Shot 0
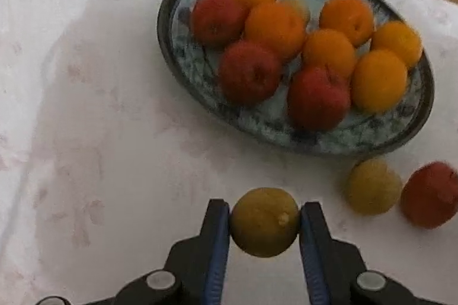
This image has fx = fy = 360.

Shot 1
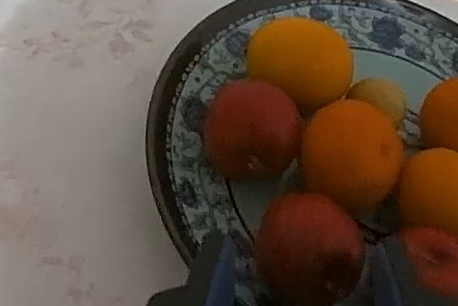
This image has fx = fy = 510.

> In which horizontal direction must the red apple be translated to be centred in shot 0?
Left.
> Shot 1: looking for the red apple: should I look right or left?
Right.
